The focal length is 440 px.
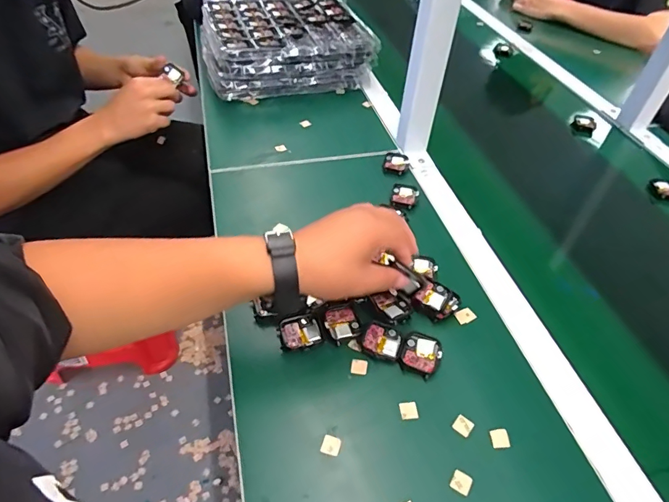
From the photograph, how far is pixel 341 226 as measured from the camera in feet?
1.253

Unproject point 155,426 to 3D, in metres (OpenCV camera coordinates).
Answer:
(-0.445, 0.435, 1.109)

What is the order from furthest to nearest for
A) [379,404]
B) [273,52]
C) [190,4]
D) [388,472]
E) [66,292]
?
[190,4], [273,52], [379,404], [388,472], [66,292]

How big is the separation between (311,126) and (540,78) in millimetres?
1016

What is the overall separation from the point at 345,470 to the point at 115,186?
0.700 metres

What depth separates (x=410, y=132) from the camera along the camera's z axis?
2.225 ft

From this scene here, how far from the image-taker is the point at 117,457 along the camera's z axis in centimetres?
105.5

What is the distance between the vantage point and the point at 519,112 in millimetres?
1592

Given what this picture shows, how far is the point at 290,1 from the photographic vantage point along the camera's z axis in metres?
0.911

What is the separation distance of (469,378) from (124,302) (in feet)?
1.067

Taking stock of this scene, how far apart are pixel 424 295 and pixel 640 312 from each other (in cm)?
89.4

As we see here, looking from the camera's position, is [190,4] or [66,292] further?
[190,4]

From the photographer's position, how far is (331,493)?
363 mm

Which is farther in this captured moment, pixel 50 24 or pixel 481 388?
pixel 50 24

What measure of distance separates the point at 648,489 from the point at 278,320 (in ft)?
1.250

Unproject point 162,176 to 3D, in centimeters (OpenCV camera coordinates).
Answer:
(-33.0, -14.3, 85.4)

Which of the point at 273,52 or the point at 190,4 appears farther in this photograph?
the point at 190,4

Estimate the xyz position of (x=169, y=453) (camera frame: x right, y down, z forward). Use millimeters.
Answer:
(-394, 484, 1065)

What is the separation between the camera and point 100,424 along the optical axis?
1.105 metres

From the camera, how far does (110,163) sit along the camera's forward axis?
845 millimetres

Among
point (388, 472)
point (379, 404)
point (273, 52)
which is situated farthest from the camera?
point (273, 52)

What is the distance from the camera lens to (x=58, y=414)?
1112mm

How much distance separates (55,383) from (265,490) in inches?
41.11
